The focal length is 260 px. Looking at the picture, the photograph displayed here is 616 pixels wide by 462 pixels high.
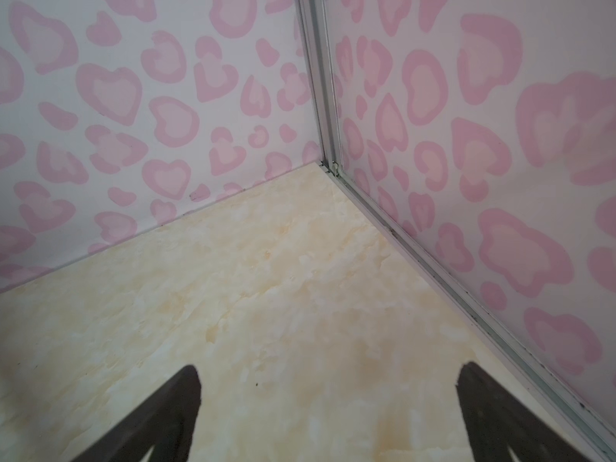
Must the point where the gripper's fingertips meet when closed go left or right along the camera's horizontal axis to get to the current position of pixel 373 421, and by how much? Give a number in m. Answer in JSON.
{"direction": "right", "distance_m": 0.049}

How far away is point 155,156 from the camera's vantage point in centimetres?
44.2

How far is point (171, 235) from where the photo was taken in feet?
1.47

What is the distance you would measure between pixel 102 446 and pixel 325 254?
296 mm

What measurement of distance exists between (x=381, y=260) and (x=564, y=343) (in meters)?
0.19

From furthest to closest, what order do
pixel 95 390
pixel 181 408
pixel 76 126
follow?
pixel 76 126
pixel 95 390
pixel 181 408

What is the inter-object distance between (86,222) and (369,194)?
0.49 m

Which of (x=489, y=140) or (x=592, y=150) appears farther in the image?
(x=489, y=140)

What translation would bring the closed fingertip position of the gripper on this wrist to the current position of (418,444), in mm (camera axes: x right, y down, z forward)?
(81, 107, 104)

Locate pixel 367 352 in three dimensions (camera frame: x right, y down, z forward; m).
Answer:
(0.060, 0.113, 0.253)

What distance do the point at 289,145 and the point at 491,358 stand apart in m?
0.44

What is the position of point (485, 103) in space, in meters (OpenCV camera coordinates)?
(0.152, -0.101, 0.210)

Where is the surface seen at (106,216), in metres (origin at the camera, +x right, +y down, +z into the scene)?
(-0.340, -0.023, 0.464)

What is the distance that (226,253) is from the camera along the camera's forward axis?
1.278ft

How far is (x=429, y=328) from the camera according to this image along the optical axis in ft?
0.84

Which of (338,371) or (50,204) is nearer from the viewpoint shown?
(338,371)

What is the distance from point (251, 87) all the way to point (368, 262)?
1.081 feet

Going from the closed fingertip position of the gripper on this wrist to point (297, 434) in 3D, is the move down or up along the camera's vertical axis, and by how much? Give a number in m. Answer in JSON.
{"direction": "down", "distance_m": 0.111}

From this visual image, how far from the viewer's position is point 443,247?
1.103 ft

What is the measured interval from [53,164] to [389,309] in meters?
0.50

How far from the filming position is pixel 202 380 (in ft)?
0.89

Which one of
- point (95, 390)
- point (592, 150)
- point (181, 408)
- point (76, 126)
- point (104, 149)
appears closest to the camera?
point (181, 408)

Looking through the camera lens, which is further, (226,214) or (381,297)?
(226,214)

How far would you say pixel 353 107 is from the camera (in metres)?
0.42

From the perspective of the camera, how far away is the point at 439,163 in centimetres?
28.6

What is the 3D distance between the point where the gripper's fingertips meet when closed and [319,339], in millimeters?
188

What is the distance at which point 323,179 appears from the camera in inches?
18.36
